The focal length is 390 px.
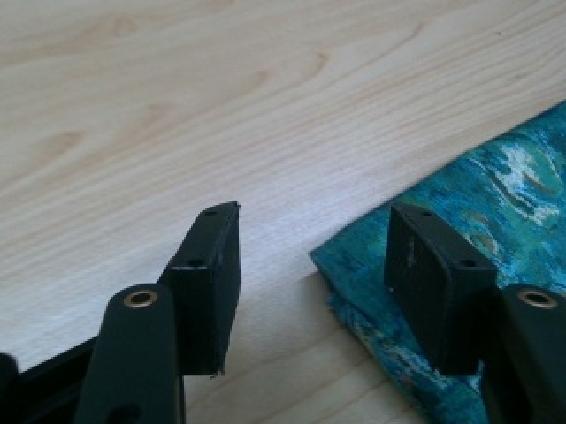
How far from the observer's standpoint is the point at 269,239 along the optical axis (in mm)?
134

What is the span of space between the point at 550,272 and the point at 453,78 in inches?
4.01

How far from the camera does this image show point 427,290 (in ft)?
0.263

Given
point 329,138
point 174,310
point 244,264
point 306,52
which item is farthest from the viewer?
point 306,52

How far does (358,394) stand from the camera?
0.111m

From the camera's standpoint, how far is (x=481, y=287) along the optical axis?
0.071 metres

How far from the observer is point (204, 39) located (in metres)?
0.184

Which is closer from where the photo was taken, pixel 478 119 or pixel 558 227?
pixel 558 227

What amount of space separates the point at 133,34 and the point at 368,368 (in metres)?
0.177

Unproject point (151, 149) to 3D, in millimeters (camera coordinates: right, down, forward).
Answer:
(-51, -24, 148)

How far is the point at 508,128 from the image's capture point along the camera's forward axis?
0.173m

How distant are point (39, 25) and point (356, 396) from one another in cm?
20.8

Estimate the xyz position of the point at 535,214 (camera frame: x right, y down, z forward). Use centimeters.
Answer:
(9.4, 0.1, 14.5)

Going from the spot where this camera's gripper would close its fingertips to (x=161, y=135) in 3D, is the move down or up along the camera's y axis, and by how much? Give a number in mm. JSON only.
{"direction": "up", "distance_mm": 38}

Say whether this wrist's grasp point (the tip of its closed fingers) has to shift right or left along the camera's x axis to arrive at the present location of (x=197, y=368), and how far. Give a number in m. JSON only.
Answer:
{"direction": "left", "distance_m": 0.024}

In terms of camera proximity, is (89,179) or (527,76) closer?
(89,179)

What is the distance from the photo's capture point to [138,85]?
0.165 metres

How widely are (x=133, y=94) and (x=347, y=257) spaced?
0.113 meters

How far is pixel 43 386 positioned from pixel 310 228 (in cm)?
9.3

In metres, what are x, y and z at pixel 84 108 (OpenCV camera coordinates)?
(-0.082, -0.042, 0.155)

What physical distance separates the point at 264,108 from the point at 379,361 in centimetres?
10.9

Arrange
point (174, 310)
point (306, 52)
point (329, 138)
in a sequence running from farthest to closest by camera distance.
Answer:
point (306, 52) > point (329, 138) > point (174, 310)

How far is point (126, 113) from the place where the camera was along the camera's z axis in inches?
6.14

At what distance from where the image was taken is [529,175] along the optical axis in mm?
152

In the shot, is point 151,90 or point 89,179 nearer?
point 89,179

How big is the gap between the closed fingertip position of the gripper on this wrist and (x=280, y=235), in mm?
23

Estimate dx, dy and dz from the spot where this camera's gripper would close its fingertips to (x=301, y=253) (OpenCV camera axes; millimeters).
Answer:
(-1, 7, 18)
